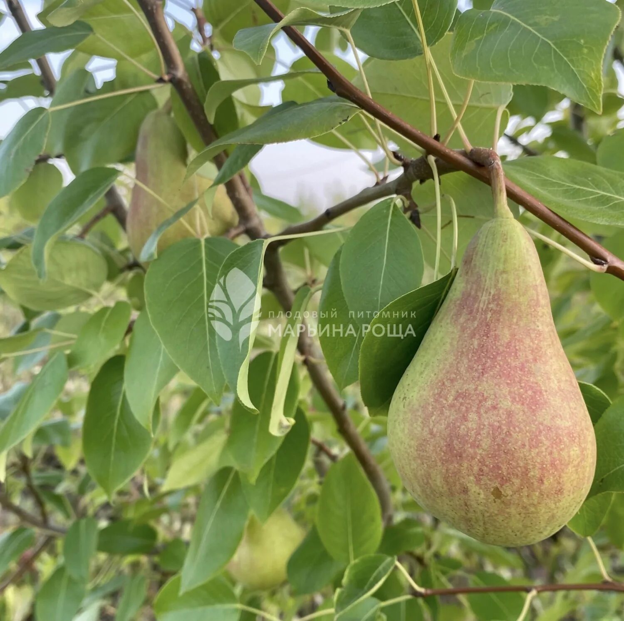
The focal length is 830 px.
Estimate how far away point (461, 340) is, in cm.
25.5
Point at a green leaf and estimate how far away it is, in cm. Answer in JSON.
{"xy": [284, 126], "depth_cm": 26.9}
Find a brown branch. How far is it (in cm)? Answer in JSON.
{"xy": [370, 195], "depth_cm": 31.0}
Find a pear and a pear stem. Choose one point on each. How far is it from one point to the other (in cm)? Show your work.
Pear: pixel (495, 403), depth ≈ 24.1 cm
Pear stem: pixel (494, 178), depth ≈ 26.0 cm
Difference in the image plane ≈ 6.8 cm
Depth difference = 26.0 − 24.1 = 1.9 cm
Distance = √(difference in the image plane² + depth difference²) = √(6.8² + 1.9²) = 7.1 cm
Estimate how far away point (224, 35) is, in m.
0.393
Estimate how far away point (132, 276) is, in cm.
44.1
